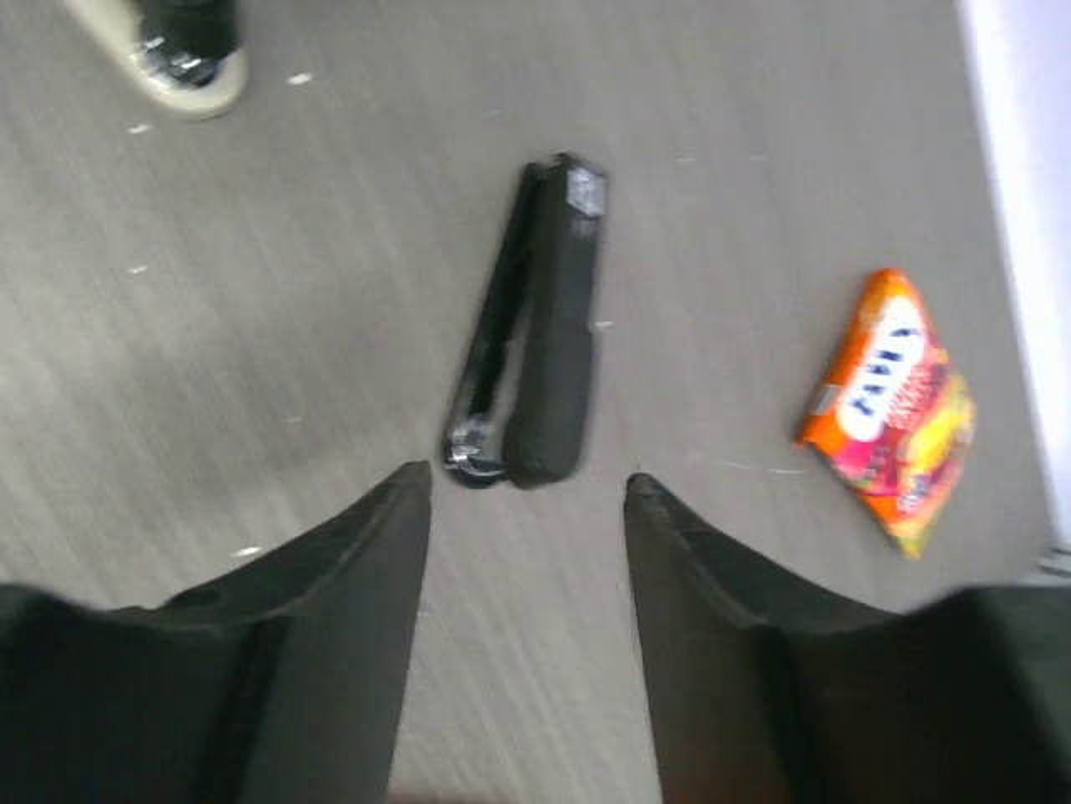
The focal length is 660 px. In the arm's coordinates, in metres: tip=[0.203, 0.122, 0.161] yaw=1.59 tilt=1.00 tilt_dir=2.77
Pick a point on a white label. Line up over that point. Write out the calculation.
White label: pixel (897, 342)
Spot straight below the gripper: (358, 448)
Gap right in the picture ~ 0.331 m
Gap up in the picture ~ 0.062 m
Picture right, in the arm's axes = (cos(yaw), sin(yaw)) = (cos(1.59), sin(1.59)) = (-0.019, 1.000)
Picture up, in the arm's axes = (-sin(yaw), cos(yaw)) = (-1.000, -0.019)
Move = gap right * picture right + gap up * picture up = 0.331 * (-0.019, 1.000) + 0.062 * (-1.000, -0.019) = (-0.068, 0.330) m
Goal = tip + move = (0.203, 0.122) + (-0.068, 0.330) = (0.135, 0.452) m
Length of the move = sqrt((-0.068)**2 + 0.330**2) = 0.337 m
Lined up before moving (within 0.02 m)? 0.337 >= 0.02, so no
